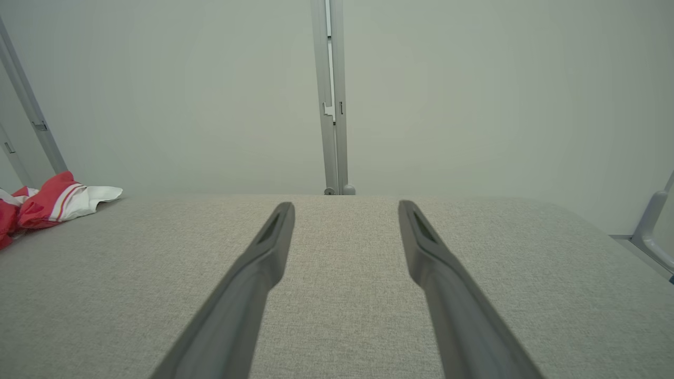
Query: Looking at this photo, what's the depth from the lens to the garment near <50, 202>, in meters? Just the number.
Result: 0.430
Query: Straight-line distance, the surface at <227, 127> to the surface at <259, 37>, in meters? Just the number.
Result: 0.255
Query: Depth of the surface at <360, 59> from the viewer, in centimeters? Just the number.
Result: 65.1
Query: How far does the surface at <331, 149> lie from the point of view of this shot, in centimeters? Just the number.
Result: 73.3
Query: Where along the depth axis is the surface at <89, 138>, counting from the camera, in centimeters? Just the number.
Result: 78.7
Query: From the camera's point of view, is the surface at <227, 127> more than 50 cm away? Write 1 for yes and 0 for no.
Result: 1
